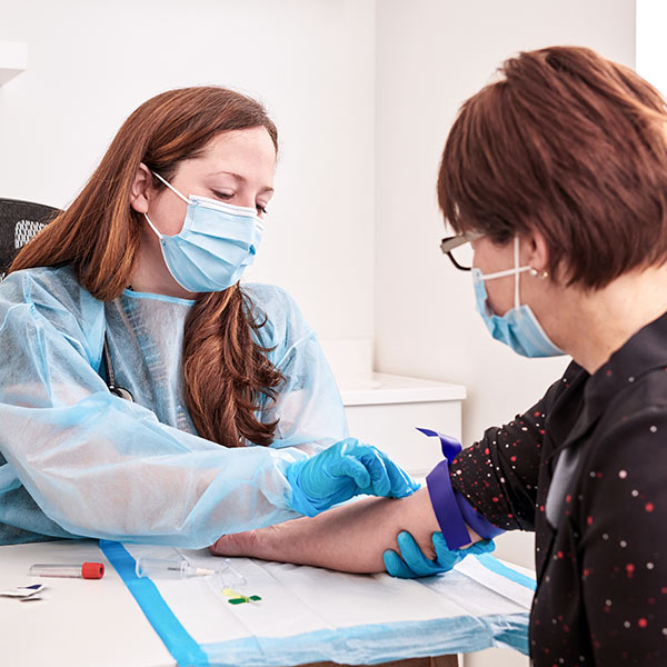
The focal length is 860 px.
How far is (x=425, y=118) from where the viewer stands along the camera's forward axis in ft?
8.64

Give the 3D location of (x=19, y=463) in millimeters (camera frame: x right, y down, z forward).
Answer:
(-422, 174, 1155)

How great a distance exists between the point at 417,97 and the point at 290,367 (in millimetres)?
1429

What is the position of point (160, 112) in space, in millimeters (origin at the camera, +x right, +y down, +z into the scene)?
(-291, -371, 1445)

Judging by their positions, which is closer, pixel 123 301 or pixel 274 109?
pixel 123 301

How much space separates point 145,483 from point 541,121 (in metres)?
0.67

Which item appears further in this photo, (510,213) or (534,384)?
(534,384)

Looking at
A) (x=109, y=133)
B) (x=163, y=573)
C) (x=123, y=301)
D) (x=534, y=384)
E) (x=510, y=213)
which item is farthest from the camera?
(x=109, y=133)

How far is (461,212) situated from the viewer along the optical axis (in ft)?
2.73

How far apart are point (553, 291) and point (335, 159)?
213cm

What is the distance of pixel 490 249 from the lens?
2.77 feet

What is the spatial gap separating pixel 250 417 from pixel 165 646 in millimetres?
610

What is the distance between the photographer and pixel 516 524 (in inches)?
42.2

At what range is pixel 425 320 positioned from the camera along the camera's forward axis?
2650mm

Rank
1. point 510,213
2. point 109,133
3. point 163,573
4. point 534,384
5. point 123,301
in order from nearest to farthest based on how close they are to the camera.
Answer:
point 510,213 → point 163,573 → point 123,301 → point 534,384 → point 109,133

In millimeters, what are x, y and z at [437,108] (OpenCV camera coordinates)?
(311, -674, 2572)

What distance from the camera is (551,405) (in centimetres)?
101

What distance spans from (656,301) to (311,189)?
213 centimetres

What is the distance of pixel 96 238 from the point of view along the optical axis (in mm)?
1438

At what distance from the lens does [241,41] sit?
8.88ft

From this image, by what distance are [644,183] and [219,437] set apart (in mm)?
863

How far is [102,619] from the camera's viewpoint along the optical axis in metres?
0.93

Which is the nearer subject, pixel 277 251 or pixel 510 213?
pixel 510 213
